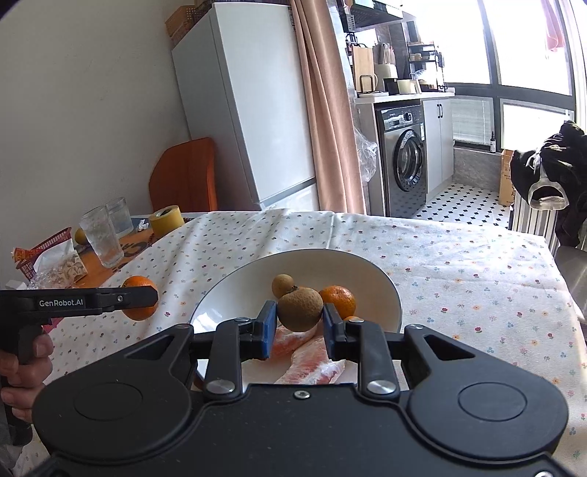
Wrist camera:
Input: Camera-wise, pixel [172, 378] or pixel [239, 10], which is closer?
A) pixel [239, 10]
B) pixel [172, 378]
Output: B) pixel [172, 378]
Input: distance from camera to pixel [149, 352]?
A) 3.0 cm
B) 4.7 cm
C) 11.3 cm
D) 7.3 cm
Output: D) 7.3 cm
Input: What's the camera depth reading for pixel [456, 90]?
A) 202.5 cm
B) 1220.7 cm
C) 670.8 cm
D) 368.6 cm
Output: A) 202.5 cm
Input: What is the distance between the camera and pixel [485, 125]?
A) 400.3 cm
B) 199.9 cm
Output: B) 199.9 cm
